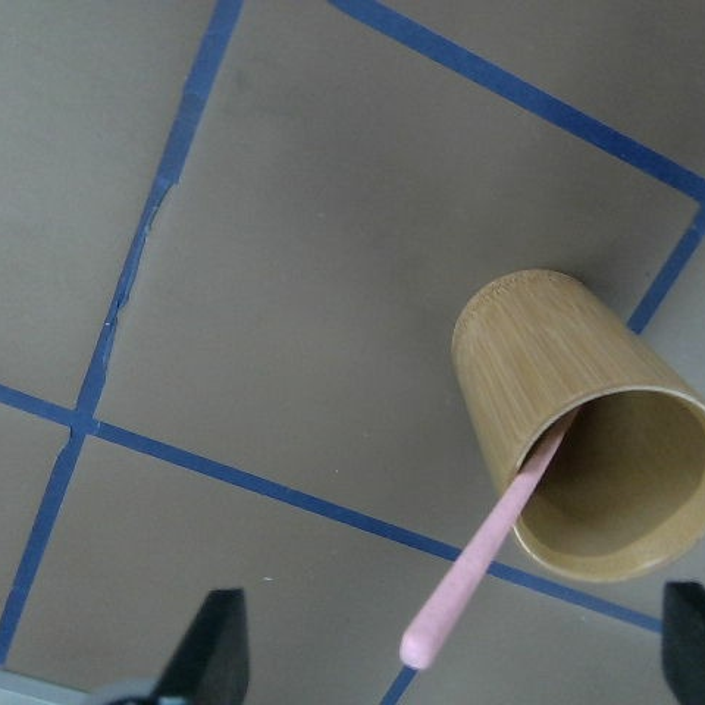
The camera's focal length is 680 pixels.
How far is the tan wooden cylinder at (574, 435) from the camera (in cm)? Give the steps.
Real span ~ 14.3 cm
Endpoints: (458, 318), (687, 548)
Apparent span = sqrt((687 - 458)**2 + (548 - 318)**2) = 325 px
Distance from the camera = focal length * real span / apparent span = 680 * 14.3 / 325 = 29.9 cm
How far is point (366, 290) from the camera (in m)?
0.331
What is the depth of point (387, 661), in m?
0.429
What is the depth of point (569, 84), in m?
0.299
